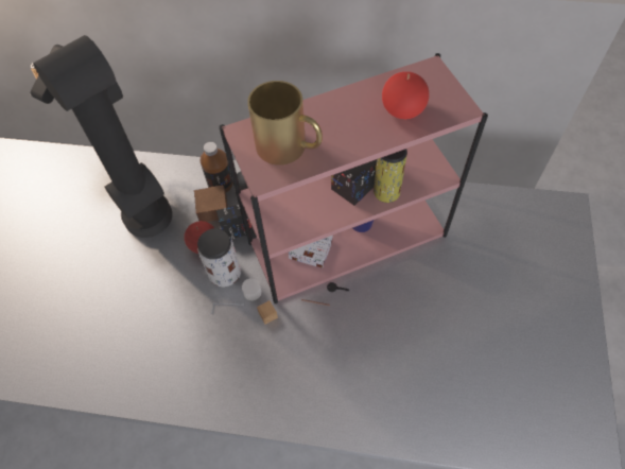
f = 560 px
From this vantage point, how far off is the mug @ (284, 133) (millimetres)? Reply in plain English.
About 869 mm.

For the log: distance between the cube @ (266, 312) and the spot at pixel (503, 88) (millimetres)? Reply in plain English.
893 mm

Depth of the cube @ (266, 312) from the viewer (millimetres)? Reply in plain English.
1200 mm or so.

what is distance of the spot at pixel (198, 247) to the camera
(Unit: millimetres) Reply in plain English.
It's 1160 mm away.

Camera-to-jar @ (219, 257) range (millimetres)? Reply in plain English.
The camera is 1156 mm from the jar @ (219, 257).

